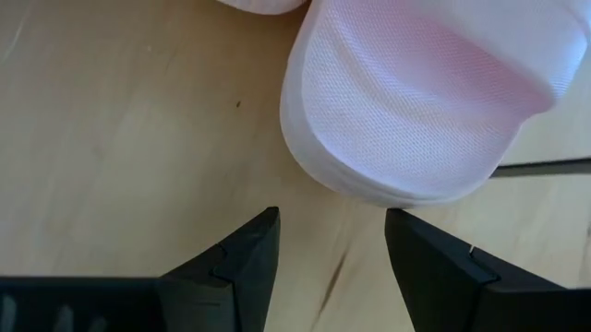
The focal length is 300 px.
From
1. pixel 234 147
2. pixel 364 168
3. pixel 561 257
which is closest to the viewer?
pixel 364 168

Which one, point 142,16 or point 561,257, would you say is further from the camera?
point 561,257

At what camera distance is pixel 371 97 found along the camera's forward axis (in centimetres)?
8.7

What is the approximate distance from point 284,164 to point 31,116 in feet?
0.280

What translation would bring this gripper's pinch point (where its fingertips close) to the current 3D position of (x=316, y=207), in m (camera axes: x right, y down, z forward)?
(-0.003, -0.004, 0.011)

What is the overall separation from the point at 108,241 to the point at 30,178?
0.031 m

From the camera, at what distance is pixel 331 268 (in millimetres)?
122

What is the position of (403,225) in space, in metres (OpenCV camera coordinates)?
(0.031, 0.017, 0.088)

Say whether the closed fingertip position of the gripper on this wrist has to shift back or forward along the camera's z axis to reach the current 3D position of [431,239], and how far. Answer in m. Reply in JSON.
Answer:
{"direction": "back", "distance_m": 0.032}

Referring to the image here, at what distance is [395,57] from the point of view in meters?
0.087

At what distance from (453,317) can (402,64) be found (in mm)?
67

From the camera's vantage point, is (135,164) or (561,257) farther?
(561,257)

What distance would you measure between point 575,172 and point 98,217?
0.230 meters

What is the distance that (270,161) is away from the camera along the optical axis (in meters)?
0.117

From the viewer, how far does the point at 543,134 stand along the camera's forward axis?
6.22 inches

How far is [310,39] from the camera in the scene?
84 millimetres

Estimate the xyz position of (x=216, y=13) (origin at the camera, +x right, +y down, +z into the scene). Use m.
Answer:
(-0.031, -0.060, 0.114)

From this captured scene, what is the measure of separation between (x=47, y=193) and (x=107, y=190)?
1.7 cm

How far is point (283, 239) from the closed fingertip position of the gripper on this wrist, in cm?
1.9

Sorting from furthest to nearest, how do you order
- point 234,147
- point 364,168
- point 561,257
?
point 561,257 > point 234,147 > point 364,168

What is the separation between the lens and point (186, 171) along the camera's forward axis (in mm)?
108

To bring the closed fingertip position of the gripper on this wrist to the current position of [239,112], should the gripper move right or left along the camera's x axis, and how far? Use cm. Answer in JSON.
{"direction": "left", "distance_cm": 3.2}

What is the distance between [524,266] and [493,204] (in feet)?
0.122

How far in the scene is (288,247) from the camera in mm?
117

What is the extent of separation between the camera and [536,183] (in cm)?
15.5

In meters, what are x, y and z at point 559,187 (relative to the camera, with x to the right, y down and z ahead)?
(0.141, 0.010, 0.159)
